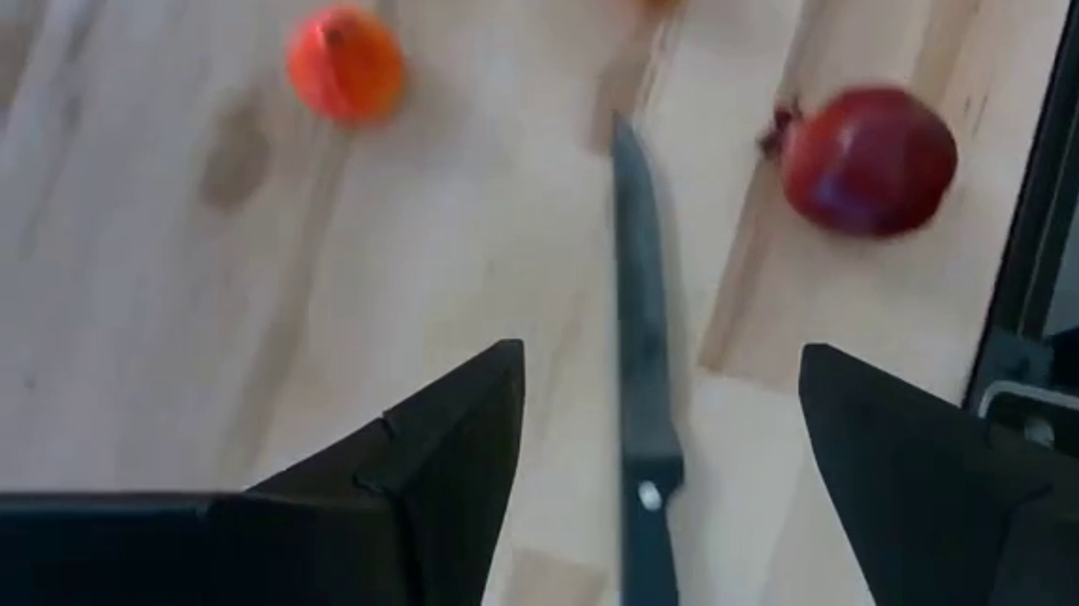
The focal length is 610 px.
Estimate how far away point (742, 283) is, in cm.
20.2
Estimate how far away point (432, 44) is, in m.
0.192
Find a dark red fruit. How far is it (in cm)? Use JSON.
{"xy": [869, 153], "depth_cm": 16.7}
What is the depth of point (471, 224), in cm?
19.2
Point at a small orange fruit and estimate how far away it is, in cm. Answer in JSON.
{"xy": [345, 53], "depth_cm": 16.5}
